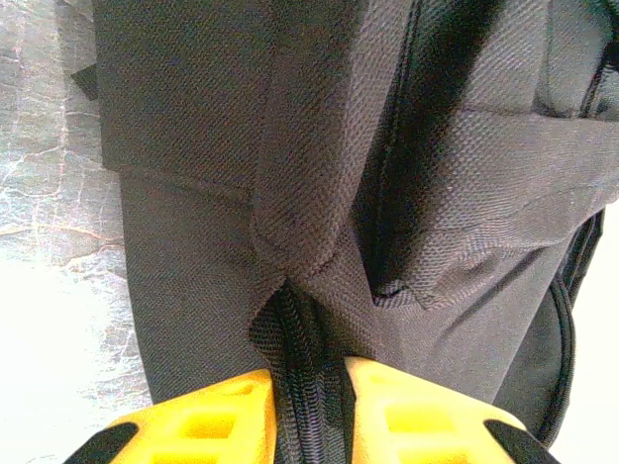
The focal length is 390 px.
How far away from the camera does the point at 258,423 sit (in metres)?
0.066

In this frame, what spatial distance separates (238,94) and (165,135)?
1.09 inches

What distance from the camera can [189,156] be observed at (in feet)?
0.350

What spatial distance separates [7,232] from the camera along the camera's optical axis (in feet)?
0.457

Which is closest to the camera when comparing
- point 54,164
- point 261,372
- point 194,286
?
point 261,372

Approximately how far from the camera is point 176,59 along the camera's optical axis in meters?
0.101

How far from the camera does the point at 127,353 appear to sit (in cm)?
18.2

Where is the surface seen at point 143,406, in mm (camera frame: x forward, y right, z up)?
(196, -85, -89)

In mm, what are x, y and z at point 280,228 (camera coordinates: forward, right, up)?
(78, -6, 1)

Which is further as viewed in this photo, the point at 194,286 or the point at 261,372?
the point at 194,286

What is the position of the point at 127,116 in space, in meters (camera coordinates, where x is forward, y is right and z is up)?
(0.115, -0.054, 0.035)

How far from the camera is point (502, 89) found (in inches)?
3.49

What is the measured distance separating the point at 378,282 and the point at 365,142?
0.144 ft

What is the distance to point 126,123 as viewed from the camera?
0.381ft

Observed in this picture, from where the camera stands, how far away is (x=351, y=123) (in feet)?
0.225

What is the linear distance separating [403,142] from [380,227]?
2.2 centimetres

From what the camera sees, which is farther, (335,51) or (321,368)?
(321,368)

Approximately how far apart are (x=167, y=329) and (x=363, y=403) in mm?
85

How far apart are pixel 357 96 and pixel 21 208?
13.6 centimetres

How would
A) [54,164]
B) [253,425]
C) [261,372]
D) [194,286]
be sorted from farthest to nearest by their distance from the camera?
[54,164] → [194,286] → [261,372] → [253,425]

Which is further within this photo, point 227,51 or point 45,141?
point 45,141

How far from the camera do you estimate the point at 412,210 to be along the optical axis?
95 millimetres
